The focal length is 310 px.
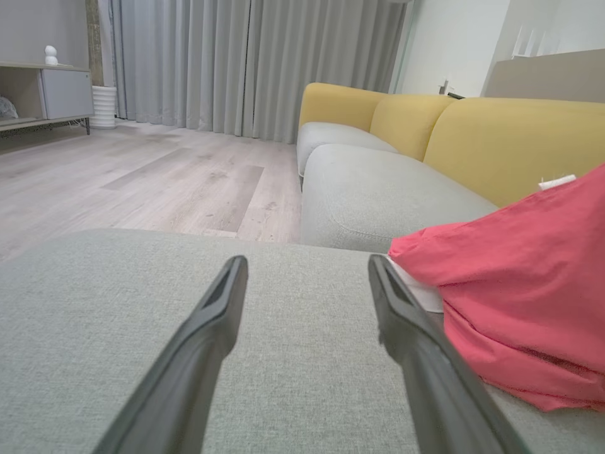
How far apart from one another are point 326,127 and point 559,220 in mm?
2187

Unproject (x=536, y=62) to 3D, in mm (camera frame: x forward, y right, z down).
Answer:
(1333, 1033, -730)

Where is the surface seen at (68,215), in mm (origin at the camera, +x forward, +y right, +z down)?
(1175, -904, -43)

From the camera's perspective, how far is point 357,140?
1883 millimetres

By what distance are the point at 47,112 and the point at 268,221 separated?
1.793m

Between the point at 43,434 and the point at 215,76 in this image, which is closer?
the point at 43,434

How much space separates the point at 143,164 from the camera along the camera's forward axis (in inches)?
77.16

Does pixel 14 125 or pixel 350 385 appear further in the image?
pixel 14 125

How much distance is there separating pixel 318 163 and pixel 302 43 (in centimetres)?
265.2

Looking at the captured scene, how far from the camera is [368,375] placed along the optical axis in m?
0.218

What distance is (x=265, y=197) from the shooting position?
171.3 centimetres

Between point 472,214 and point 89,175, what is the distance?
1.800m

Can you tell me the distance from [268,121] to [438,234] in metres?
3.494

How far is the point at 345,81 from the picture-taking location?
3.398 m

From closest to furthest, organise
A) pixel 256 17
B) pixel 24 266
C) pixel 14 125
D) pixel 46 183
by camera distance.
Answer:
pixel 24 266
pixel 46 183
pixel 14 125
pixel 256 17

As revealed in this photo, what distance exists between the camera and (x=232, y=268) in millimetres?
97

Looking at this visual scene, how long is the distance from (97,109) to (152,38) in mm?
1082

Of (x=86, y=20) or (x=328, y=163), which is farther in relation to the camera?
(x=86, y=20)

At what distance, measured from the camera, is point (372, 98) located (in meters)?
2.630

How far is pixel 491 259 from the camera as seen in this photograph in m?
0.249

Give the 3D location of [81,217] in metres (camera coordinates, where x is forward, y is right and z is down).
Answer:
(1.183, -0.857, -0.036)

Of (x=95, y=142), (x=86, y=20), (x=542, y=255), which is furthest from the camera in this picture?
(x=86, y=20)

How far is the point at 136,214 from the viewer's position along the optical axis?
4.193 ft
